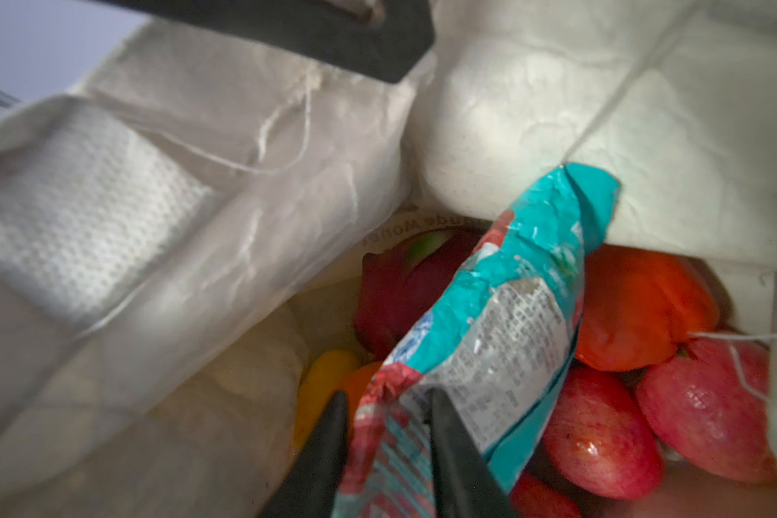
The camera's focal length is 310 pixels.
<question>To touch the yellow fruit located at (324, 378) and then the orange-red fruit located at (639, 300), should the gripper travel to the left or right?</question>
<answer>Right</answer>
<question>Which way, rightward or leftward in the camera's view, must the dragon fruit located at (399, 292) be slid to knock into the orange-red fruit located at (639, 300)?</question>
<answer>Rightward</answer>
